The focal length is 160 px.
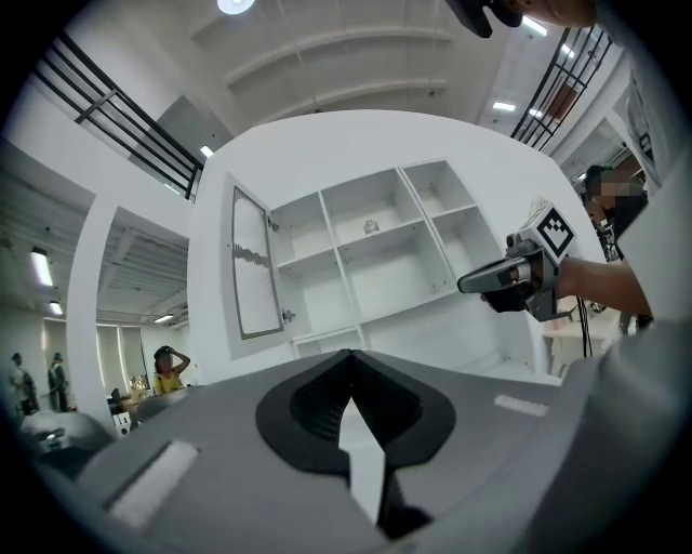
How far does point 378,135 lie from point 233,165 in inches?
56.11

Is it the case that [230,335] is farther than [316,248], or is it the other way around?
[316,248]

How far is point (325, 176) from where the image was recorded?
102.9 centimetres

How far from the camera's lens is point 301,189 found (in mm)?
1035

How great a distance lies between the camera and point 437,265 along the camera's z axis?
646mm

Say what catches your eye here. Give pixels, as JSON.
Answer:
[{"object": "ribbed glass panel", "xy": [251, 261]}]

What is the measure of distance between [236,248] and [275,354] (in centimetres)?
66.4

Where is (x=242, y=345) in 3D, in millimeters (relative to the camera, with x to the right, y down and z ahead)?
(-276, 187, 367)

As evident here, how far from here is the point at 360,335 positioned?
57.4 centimetres

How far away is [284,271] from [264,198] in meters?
0.73

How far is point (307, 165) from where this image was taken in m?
1.08

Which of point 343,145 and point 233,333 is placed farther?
point 343,145

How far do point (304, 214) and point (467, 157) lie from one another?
1302mm

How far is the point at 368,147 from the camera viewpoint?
104.3 centimetres

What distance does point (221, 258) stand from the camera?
0.39 metres

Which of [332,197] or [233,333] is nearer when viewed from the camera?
[233,333]

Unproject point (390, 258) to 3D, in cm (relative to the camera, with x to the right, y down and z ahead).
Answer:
(23.1, -9.0, 85.0)

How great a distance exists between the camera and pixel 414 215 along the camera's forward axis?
699mm
